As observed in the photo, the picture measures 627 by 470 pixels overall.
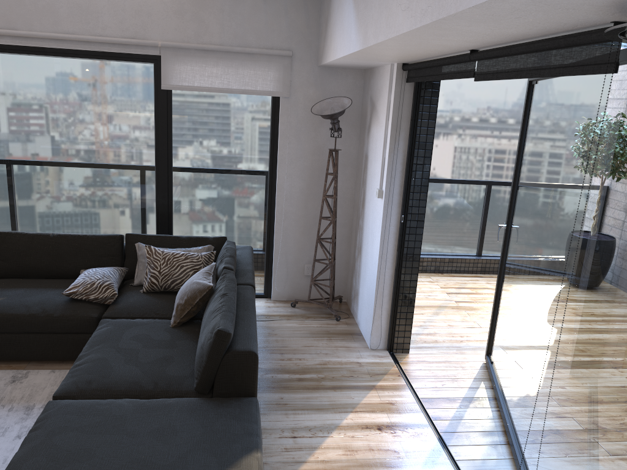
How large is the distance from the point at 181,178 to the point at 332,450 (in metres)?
2.71

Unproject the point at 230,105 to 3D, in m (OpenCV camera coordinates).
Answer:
(-0.69, -1.15, 4.53)

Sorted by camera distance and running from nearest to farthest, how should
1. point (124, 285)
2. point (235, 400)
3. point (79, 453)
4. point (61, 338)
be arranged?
point (79, 453), point (235, 400), point (61, 338), point (124, 285)

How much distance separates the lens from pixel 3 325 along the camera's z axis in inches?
136

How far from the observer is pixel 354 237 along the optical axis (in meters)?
4.74

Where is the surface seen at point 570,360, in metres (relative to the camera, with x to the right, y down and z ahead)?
(1.07, 0.49, 2.25)

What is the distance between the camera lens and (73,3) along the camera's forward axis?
13.5 feet

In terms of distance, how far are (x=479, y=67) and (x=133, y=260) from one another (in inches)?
113

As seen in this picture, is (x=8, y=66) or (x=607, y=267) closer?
(x=607, y=267)

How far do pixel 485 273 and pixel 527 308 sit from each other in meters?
3.29

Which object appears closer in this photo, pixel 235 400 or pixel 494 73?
pixel 494 73

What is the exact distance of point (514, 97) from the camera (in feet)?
126

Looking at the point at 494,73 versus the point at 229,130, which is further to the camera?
the point at 229,130

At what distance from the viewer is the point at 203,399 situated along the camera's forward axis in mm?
2621

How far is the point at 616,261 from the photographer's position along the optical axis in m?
1.89

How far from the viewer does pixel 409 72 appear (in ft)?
11.6

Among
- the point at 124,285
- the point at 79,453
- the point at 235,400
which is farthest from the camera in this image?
the point at 124,285

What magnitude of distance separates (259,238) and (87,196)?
1.50 metres

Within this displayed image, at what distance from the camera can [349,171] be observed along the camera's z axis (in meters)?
4.71

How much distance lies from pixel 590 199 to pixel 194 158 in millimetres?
3255

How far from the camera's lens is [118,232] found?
15.4 feet

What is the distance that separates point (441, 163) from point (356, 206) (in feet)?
123

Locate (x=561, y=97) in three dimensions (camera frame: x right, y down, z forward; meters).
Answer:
(1.28, -0.75, 2.80)
